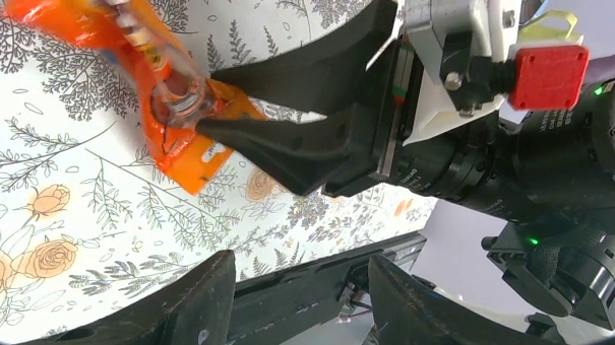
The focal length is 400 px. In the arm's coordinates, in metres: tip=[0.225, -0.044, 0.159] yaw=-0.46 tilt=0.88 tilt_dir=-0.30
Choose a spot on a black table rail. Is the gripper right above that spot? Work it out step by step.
Black table rail: pixel (292, 300)
Where the gripper would land: (99, 128)
Error right in the picture: about 0.153 m
Error up in the picture: about -0.341 m
Picture right, in the arm's axes = (cos(yaw), sin(yaw)) = (cos(-0.46), sin(-0.46)) = (0.896, -0.444)
Picture up, in the arm's axes = (-sin(yaw), cos(yaw)) = (0.444, 0.896)
Move = error right * picture right + error up * picture up = 0.153 * (0.896, -0.444) + (-0.341) * (0.444, 0.896) = (-0.014, -0.373) m
Goal = tip + move = (0.225, -0.044) + (-0.014, -0.373) = (0.211, -0.417) m
Length of the move = sqrt((-0.014)^2 + (-0.373)^2) = 0.373 m
Lined up (within 0.02 m)? 0.373 >= 0.02, so no
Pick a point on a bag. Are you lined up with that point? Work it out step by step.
Bag: pixel (109, 16)
Where the gripper would land: (99, 128)
Error right in the picture: about 0.002 m
Error up in the picture: about 0.067 m
Picture right, in the arm's axes = (cos(yaw), sin(yaw)) = (cos(-0.46), sin(-0.46)) = (0.896, -0.444)
Picture up, in the arm's axes = (-sin(yaw), cos(yaw)) = (0.444, 0.896)
Move = error right * picture right + error up * picture up = 0.002 * (0.896, -0.444) + 0.067 * (0.444, 0.896) = (0.032, 0.059) m
Goal = tip + move = (0.225, -0.044) + (0.032, 0.059) = (0.257, 0.015) m
Length of the move = sqrt(0.032^2 + 0.059^2) = 0.067 m
Lined up (within 0.02 m)? 0.067 >= 0.02, so no
